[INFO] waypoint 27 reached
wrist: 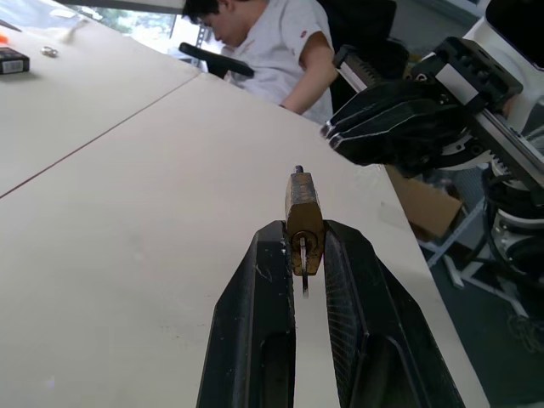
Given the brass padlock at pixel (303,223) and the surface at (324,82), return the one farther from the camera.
The surface at (324,82) is deeper.
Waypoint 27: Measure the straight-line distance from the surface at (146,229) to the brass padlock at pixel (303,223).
Looks like 19.5cm.
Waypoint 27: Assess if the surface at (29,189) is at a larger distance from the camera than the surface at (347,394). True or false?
true
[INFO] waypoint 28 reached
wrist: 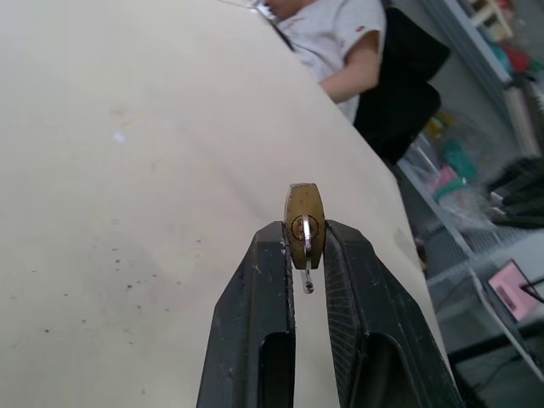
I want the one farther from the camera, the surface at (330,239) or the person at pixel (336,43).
The person at pixel (336,43) is the more distant one.
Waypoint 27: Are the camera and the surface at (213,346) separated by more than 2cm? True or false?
true
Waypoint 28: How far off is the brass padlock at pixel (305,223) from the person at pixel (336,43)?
Best guess: 88.5cm.
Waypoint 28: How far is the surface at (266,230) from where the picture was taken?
I'd say 9.1cm.
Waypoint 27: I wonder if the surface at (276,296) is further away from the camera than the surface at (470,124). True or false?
false
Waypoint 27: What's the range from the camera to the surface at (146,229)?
Approximately 25.8cm.
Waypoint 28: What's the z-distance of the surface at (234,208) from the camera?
That's 18.2cm.
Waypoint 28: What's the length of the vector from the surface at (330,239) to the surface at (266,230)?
My estimate is 1.7cm.
